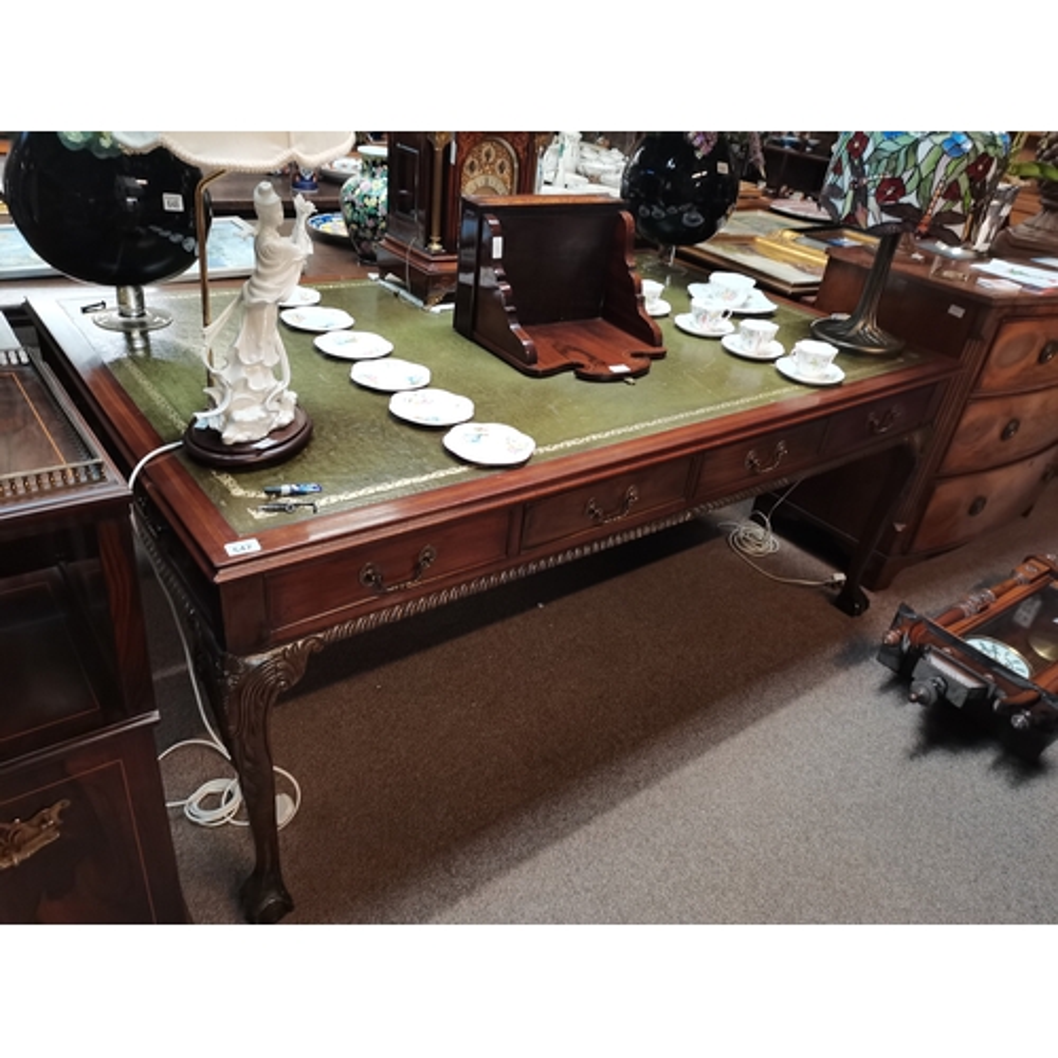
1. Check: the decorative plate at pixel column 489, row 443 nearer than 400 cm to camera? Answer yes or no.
Yes.
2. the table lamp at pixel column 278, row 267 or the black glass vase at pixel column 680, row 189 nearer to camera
The table lamp is nearer the lens.
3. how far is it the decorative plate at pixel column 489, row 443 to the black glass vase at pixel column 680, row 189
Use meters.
Just about 1.20 m.
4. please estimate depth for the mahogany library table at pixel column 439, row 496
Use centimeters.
182 cm.
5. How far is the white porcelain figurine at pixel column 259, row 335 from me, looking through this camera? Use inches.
It's 70 in away.
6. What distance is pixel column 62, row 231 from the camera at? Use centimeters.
Maybe 195 cm.
